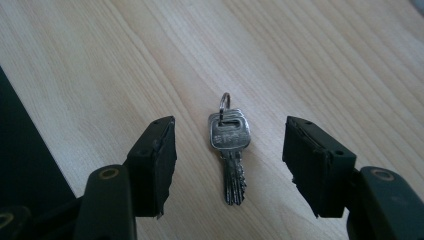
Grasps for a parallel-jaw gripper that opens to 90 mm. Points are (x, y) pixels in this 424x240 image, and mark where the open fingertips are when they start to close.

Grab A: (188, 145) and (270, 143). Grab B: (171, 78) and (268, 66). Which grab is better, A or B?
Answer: A

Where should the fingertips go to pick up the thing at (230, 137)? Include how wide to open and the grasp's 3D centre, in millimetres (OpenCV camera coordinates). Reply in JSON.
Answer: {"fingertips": [[191, 147], [267, 146]], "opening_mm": 48, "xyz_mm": [12, 17, 137]}

